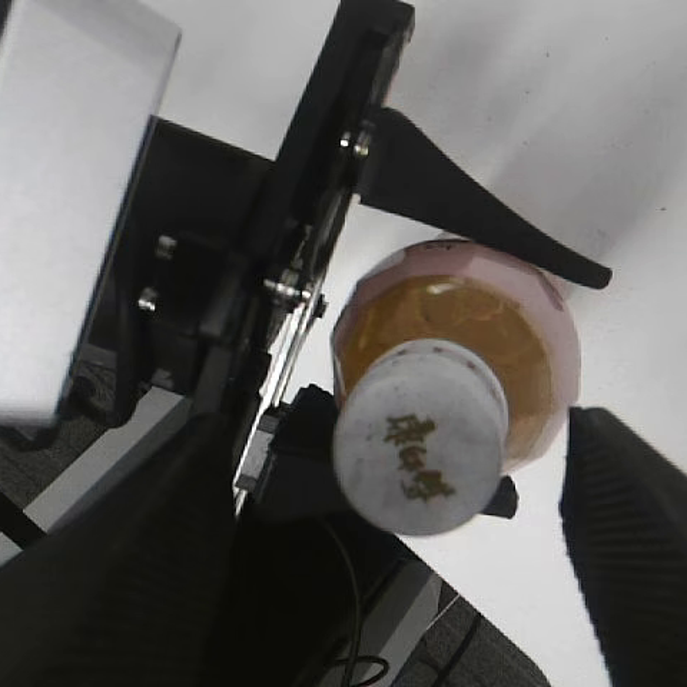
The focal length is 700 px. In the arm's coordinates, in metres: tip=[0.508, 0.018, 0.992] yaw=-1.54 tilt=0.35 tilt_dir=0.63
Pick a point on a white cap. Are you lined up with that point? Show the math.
White cap: pixel (421, 430)
Going straight down, the gripper lands at: (404, 458)
Error right in the image ≈ 0.003 m
Error up in the image ≈ 0.005 m
Image right, in the arm's axes = (cos(yaw), sin(yaw)) = (cos(-1.54), sin(-1.54)) = (0.031, -1.000)
Image up, in the arm's axes = (-sin(yaw), cos(yaw)) = (1.000, 0.031)
Move = error right · image right + error up · image up = 0.003 · (0.031, -1.000) + 0.005 · (1.000, 0.031) = (0.005, -0.003) m
Target = tip + move = (0.508, 0.018) + (0.005, -0.003) = (0.513, 0.015) m
Length of the move = √(0.005² + (-0.003)²) = 0.006 m
Lined up (within 0.02 m)? 0.006 < 0.02, so yes
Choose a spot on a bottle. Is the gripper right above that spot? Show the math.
Bottle: pixel (475, 418)
Going straight down, the gripper lands at: (404, 458)
Error right in the image ≈ 0.012 m
Error up in the image ≈ 0.007 m
Image right, in the arm's axes = (cos(yaw), sin(yaw)) = (cos(-1.54), sin(-1.54)) = (0.031, -1.000)
Image up, in the arm's axes = (-sin(yaw), cos(yaw)) = (1.000, 0.031)
Move = error right · image right + error up · image up = 0.012 · (0.031, -1.000) + 0.007 · (1.000, 0.031) = (0.007, -0.012) m
Target = tip + move = (0.508, 0.018) + (0.007, -0.012) = (0.515, 0.006) m
Length of the move = √(0.007² + (-0.012)²) = 0.014 m
Lined up (within 0.02 m)? 0.014 < 0.02, so yes
